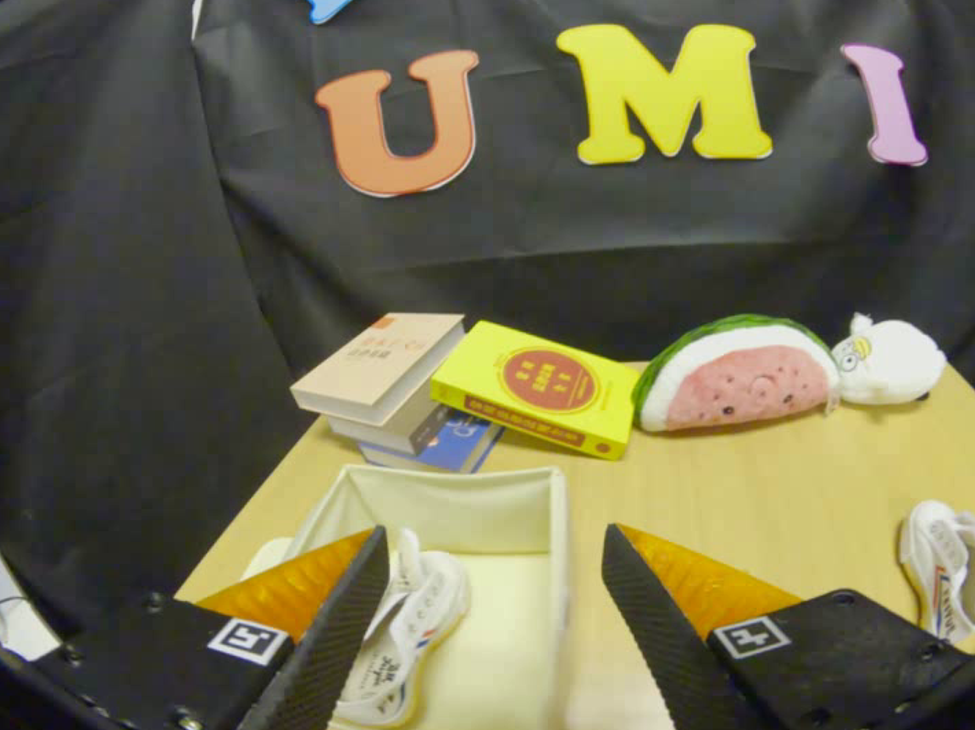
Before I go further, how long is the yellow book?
26.4 cm

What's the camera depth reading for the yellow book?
57.8 cm

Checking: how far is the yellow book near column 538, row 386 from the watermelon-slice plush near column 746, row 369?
27.3 cm

